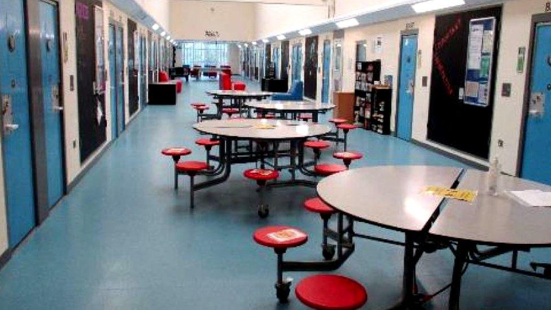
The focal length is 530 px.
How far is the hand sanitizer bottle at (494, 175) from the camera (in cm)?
305.3
